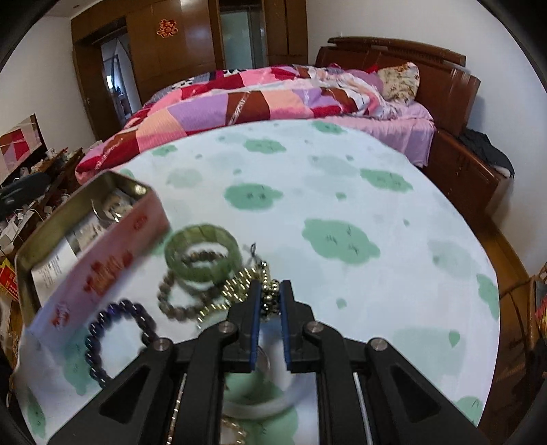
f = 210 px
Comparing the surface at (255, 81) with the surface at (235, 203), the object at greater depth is the surface at (255, 81).
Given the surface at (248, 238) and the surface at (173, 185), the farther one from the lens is the surface at (173, 185).
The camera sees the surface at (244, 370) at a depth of 6.6 cm.
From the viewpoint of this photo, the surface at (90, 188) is 21.2 cm away.
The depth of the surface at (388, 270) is 14.8 cm.
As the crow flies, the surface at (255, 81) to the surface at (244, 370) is 118.2 cm.
